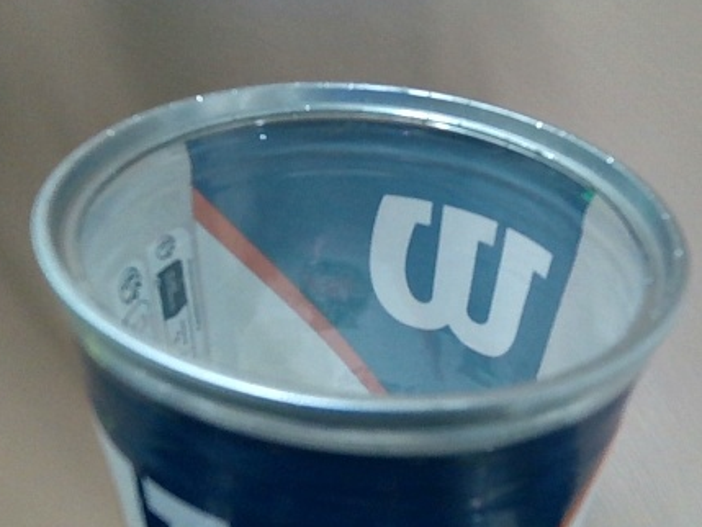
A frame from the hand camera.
- more remote of the spot at <434, 81> and the spot at <365, 117>: the spot at <434, 81>
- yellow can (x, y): no yellow can in this image
- tennis can pixel: <360, 441>
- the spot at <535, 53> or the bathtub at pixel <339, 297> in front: not in the image
- the spot at <5, 61> depth value: 0.226 m
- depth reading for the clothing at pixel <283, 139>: not found
